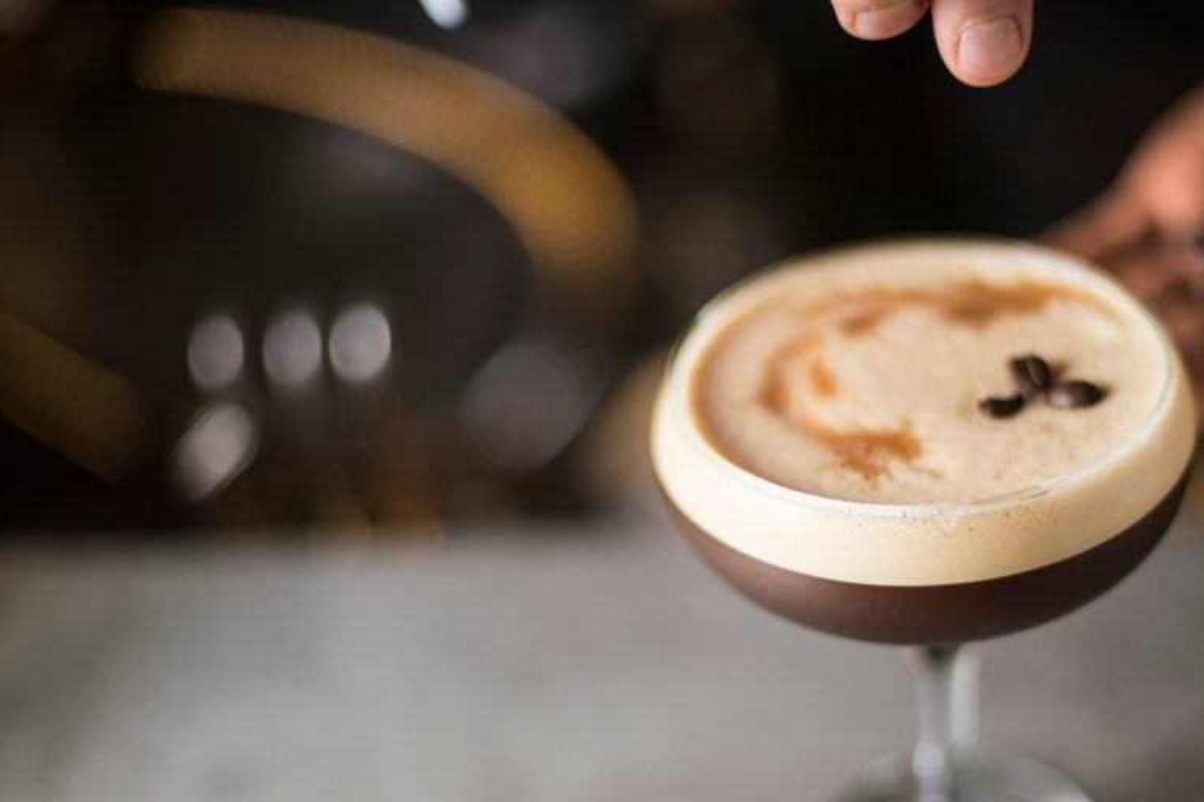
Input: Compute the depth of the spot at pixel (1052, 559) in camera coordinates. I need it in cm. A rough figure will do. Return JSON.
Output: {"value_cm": 39}
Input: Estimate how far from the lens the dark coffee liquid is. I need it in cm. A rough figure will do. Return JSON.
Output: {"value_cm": 39}
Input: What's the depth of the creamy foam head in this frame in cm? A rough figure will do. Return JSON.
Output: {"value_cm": 41}
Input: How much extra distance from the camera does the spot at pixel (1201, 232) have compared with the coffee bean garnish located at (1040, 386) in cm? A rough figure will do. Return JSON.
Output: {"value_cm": 16}
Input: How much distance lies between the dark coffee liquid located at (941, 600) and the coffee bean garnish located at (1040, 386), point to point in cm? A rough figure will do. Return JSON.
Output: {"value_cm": 4}
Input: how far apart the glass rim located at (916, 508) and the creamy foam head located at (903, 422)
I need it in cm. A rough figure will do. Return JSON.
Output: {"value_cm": 3}
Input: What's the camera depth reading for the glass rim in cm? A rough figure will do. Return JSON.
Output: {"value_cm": 38}
